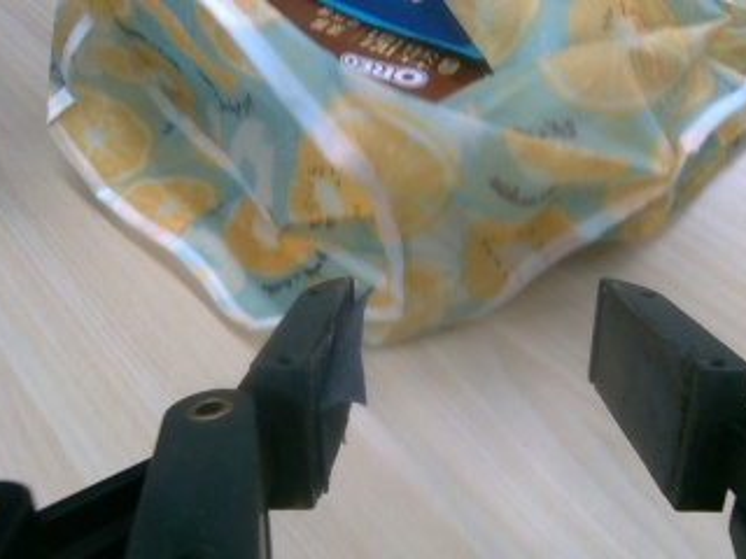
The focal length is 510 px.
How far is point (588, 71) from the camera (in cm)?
18.2
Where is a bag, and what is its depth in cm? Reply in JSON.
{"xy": [437, 175], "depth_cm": 17.3}
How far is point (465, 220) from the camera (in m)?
0.182
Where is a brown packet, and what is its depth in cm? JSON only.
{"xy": [399, 64], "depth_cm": 22.1}
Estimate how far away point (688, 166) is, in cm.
24.2
